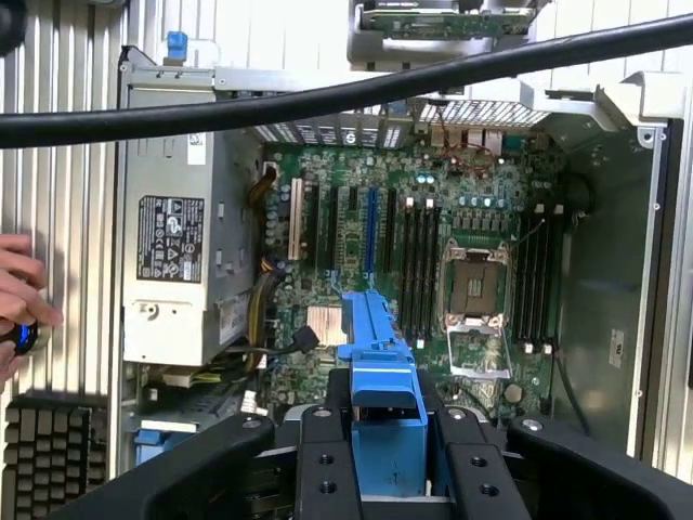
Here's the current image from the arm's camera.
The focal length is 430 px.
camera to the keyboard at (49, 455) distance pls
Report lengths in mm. 478
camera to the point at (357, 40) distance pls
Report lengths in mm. 450
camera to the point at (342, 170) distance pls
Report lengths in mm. 464
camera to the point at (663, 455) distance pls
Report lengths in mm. 311
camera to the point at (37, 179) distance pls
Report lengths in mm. 496
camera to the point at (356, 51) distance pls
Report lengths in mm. 463
